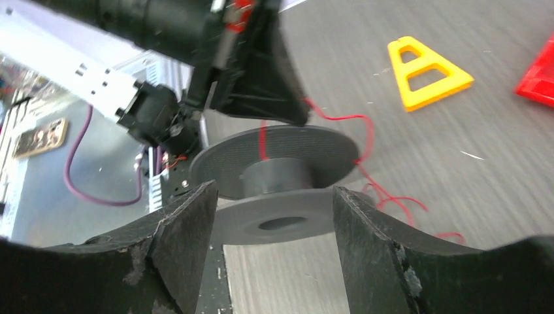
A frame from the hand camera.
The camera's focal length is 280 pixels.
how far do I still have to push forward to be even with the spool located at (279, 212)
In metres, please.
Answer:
~0.048 m.
